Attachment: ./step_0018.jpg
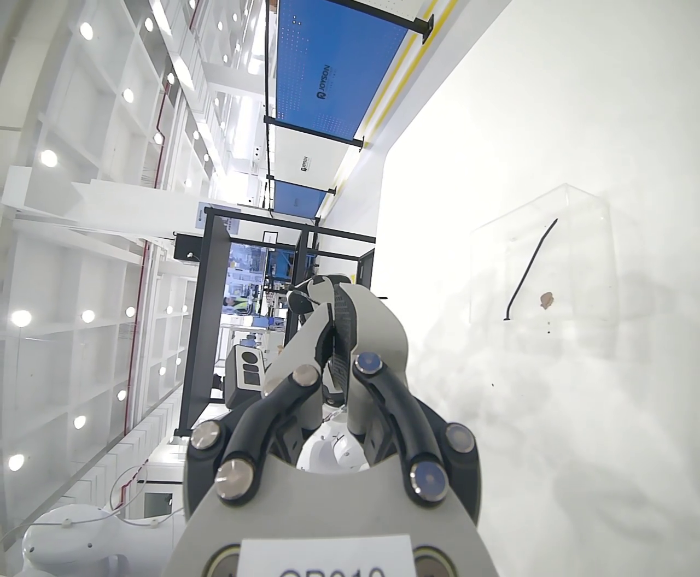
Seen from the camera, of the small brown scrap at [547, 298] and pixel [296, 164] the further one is pixel [296, 164].
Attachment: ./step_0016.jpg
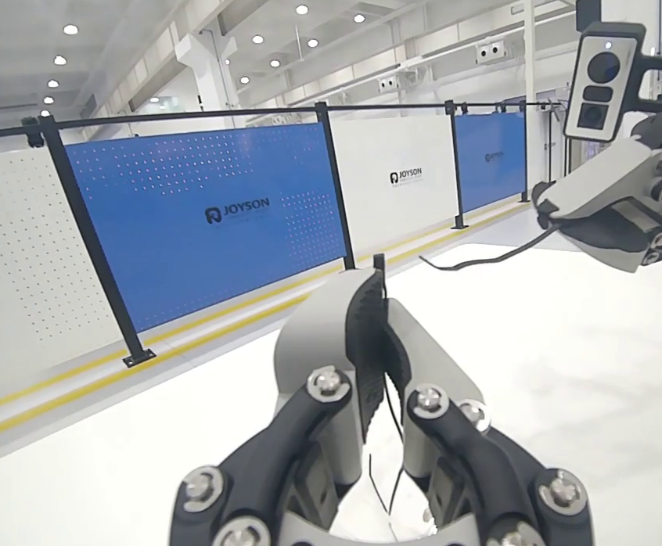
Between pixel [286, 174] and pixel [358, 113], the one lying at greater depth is pixel [358, 113].
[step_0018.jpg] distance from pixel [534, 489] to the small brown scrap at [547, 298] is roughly 0.15 metres
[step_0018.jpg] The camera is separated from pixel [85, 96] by 2.77 metres.
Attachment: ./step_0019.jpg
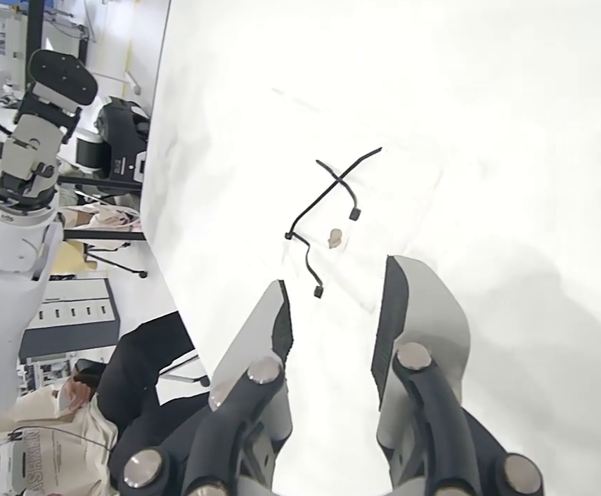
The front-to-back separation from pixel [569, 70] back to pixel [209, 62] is 0.24 metres.
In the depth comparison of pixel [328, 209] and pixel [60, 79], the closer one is pixel [328, 209].
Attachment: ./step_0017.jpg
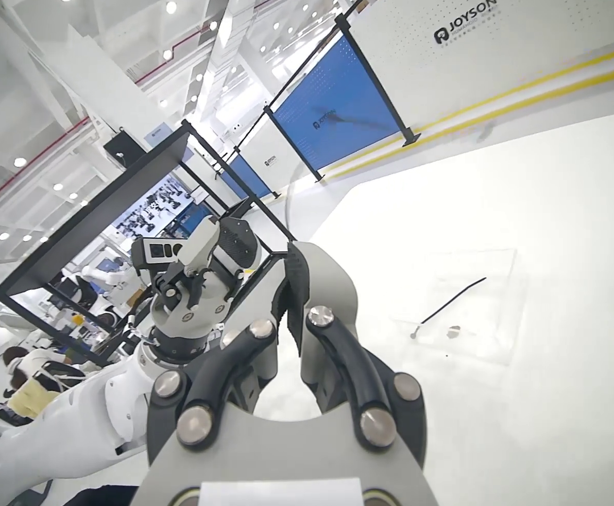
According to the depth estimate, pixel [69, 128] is 3.55 metres from the camera.
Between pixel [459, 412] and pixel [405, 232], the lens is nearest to pixel [459, 412].
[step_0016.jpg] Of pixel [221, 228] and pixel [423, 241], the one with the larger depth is pixel [423, 241].
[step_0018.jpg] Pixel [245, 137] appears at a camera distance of 4.91 metres.
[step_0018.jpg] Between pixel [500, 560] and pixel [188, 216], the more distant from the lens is pixel [188, 216].
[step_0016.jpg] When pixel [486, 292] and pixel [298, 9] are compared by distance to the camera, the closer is pixel [486, 292].
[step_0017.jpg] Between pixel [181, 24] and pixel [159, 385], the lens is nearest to pixel [159, 385].
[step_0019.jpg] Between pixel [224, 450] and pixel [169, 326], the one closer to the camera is pixel [224, 450].
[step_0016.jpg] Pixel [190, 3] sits 4.76 metres from the camera.
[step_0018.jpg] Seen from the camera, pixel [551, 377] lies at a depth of 0.20 metres.
